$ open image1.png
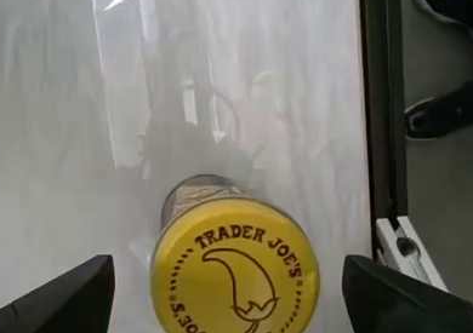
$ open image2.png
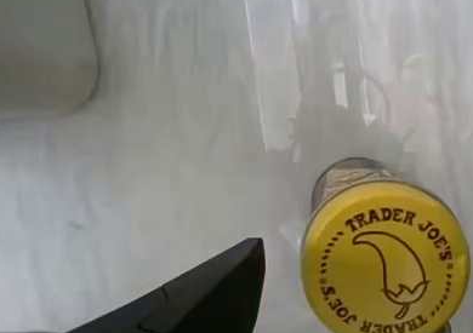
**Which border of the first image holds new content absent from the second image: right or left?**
right

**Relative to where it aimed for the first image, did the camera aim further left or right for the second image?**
left

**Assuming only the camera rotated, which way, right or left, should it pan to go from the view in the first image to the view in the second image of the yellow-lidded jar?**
left

